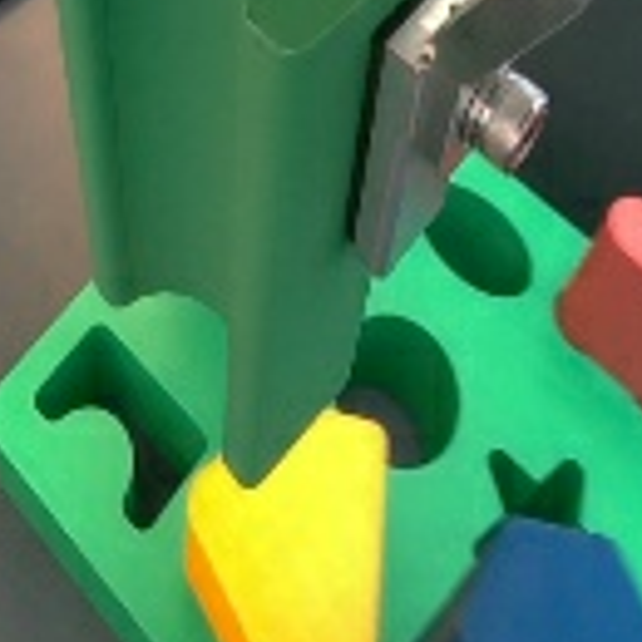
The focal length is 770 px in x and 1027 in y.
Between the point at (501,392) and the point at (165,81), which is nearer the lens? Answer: the point at (165,81)
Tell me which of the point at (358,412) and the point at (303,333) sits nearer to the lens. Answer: the point at (303,333)
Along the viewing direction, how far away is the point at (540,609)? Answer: 19.1 cm
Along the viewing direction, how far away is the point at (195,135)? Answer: 16.0 cm
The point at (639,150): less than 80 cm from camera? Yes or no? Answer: yes
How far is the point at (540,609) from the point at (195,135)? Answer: 11.5 cm
